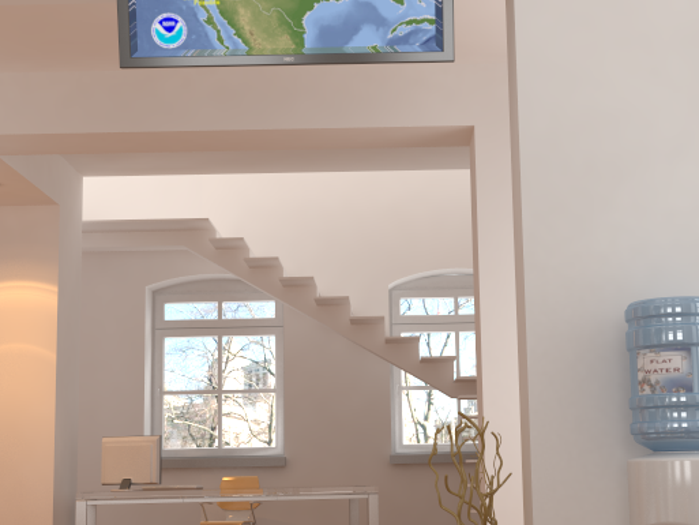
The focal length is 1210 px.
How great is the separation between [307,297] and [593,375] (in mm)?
6050

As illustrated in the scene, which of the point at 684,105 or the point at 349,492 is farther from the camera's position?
the point at 349,492

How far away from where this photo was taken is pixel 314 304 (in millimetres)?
10716

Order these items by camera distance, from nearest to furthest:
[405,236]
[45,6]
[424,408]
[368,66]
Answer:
[45,6] → [368,66] → [405,236] → [424,408]

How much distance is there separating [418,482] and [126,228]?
3507 millimetres

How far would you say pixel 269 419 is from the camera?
13.3 m

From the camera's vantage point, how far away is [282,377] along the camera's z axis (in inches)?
457

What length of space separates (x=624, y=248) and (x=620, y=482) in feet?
3.09

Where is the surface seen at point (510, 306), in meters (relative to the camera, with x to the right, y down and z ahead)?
(0.98, 0.27, 7.36)

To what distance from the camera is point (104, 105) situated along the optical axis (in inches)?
302

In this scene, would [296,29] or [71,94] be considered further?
[71,94]

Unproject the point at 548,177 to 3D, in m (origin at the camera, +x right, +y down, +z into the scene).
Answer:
(0.82, -0.35, 4.98)

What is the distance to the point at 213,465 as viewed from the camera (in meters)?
11.1

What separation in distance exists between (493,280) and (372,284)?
4.07 m

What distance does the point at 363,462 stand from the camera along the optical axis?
1113 centimetres

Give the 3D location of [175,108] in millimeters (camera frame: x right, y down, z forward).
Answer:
(-1092, -965, 7643)

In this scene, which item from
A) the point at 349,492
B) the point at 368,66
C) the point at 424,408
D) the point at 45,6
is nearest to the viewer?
the point at 45,6

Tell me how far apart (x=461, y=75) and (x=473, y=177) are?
2.13ft

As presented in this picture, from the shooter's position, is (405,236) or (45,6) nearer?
(45,6)

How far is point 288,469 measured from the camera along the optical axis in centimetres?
1114

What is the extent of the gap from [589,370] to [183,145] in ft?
12.8

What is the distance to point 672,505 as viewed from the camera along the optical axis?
14.1 feet

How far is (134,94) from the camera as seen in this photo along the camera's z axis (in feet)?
25.2
